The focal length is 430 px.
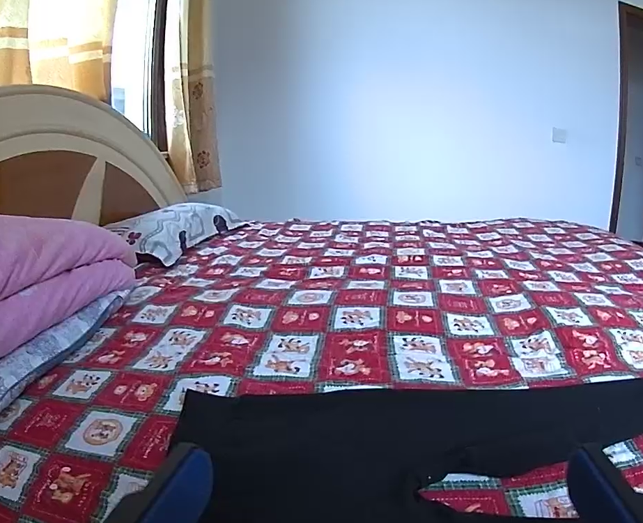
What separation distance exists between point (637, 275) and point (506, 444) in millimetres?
853

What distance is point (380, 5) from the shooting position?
215.1 centimetres

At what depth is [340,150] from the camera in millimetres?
2407

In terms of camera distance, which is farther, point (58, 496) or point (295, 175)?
point (295, 175)

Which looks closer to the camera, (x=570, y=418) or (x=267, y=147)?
(x=570, y=418)

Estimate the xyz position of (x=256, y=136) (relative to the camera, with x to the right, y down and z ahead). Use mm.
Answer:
(-395, -735, 2417)

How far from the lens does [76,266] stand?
698 millimetres

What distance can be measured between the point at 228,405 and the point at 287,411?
0.075 metres

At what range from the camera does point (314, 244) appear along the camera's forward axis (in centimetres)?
129.1

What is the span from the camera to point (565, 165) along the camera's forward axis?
229.6 centimetres

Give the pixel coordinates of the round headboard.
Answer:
[3,157]

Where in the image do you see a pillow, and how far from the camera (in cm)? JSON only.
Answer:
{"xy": [177, 223], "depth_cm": 121.9}

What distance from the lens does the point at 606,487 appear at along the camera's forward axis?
0.072m

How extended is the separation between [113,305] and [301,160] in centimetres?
181.0

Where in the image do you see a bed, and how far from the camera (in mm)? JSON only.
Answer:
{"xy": [435, 296], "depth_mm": 830}

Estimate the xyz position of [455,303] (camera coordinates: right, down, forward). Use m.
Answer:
(0.261, 0.080, 0.799)

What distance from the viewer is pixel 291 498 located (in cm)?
32.4

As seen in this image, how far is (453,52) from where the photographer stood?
2.191 m

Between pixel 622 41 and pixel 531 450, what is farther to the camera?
pixel 622 41

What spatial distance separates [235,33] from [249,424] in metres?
2.419
